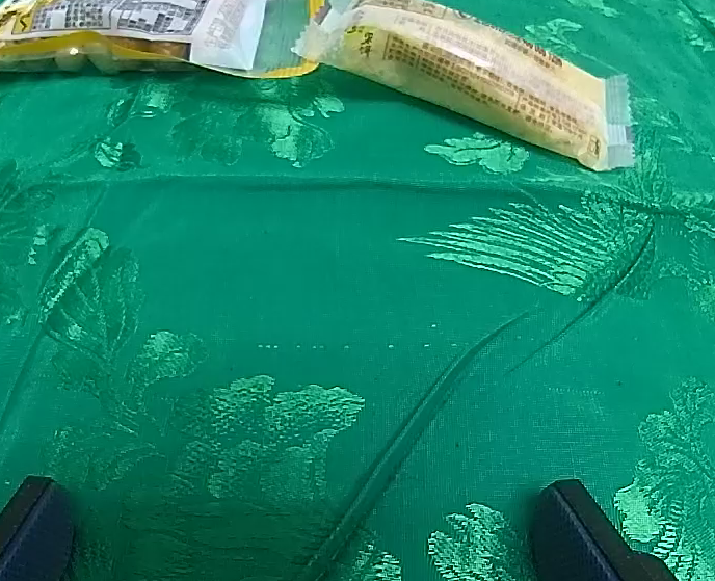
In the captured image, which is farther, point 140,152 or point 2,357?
point 140,152

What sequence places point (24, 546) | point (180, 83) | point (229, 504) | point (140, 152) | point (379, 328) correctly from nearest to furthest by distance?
point (24, 546), point (229, 504), point (379, 328), point (140, 152), point (180, 83)

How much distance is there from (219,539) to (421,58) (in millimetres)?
138

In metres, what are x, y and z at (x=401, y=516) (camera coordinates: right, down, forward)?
(0.009, 0.041, 0.113)

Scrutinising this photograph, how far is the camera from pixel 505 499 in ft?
0.381

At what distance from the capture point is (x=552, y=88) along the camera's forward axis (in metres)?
0.178

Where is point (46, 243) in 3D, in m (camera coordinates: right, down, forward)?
(-0.079, -0.013, 0.151)

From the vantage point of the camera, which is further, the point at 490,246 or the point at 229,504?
the point at 490,246

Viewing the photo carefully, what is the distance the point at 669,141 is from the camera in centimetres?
19.5

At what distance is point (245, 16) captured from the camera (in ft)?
0.650

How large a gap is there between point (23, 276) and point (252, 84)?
3.79 inches

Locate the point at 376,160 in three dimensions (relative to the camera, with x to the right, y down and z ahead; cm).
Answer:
(0.6, -3.6, 17.6)

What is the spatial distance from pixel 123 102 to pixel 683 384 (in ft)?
0.592

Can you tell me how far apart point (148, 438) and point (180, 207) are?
0.066 meters

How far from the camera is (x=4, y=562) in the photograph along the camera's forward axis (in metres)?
0.077

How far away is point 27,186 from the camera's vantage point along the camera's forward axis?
6.48 inches

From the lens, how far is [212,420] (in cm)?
12.3

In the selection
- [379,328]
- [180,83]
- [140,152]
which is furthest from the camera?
[180,83]

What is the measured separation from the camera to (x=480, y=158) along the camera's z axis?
0.591 feet

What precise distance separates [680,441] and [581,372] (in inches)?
1.09

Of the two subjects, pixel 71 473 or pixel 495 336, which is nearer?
pixel 71 473

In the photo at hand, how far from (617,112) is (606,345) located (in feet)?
0.289

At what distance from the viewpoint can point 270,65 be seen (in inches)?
7.25
